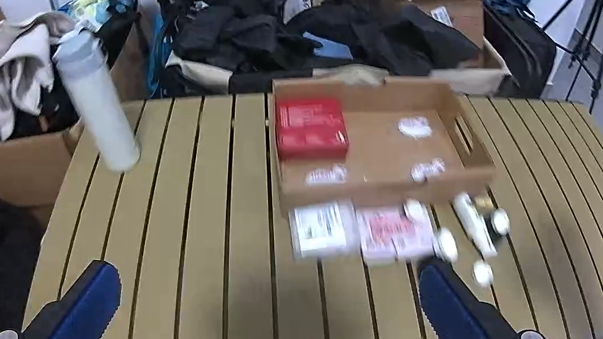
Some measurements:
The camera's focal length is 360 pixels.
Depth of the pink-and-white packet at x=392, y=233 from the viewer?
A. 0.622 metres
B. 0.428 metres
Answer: B. 0.428 metres
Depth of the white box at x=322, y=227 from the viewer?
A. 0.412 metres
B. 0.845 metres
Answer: A. 0.412 metres
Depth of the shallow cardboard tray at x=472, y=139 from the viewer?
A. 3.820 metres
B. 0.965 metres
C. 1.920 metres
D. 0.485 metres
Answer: D. 0.485 metres
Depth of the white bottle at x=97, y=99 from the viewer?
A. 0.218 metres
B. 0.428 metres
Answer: B. 0.428 metres
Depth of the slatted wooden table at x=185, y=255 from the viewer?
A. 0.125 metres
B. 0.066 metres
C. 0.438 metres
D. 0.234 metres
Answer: C. 0.438 metres
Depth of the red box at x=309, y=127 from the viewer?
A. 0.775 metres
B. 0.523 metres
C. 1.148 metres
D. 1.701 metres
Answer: B. 0.523 metres
